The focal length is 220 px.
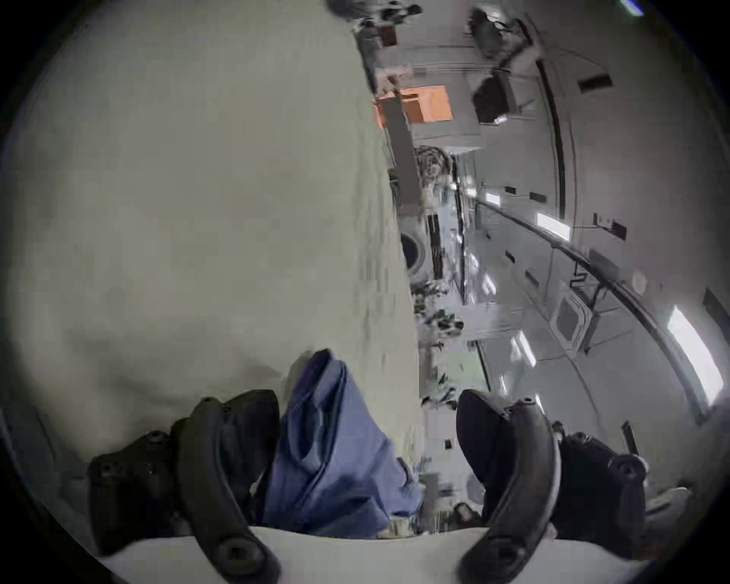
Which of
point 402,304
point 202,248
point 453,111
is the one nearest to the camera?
point 202,248

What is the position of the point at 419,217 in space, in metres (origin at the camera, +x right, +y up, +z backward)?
(0.401, 0.562, -1.523)

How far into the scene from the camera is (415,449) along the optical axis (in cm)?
68.2

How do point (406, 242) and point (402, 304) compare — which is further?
point (406, 242)

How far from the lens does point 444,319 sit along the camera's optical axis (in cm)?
487.4

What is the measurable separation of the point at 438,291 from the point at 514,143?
6150mm

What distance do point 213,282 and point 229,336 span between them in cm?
2.6

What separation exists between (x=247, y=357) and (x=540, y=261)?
28.537 feet

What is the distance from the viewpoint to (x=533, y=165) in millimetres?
4912

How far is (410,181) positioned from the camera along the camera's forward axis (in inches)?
49.61

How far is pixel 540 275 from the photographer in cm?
612.2

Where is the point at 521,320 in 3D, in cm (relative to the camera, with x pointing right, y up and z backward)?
(552.9, -99.3, -634.0)

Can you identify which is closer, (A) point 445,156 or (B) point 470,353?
(A) point 445,156

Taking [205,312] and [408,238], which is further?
[408,238]

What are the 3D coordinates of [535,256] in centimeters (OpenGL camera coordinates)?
(624.1, 133.2, -631.6)

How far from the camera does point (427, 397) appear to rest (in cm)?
414.4

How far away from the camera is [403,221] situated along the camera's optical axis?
1570 mm

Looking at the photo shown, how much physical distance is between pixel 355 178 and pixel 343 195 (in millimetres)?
80

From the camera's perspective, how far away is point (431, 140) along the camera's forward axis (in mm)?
4869

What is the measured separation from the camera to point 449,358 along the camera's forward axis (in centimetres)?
554.2

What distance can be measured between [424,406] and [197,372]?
485.2cm

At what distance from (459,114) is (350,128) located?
6638 millimetres

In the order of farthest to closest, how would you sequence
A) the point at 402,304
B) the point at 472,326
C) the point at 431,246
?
the point at 472,326 > the point at 431,246 > the point at 402,304
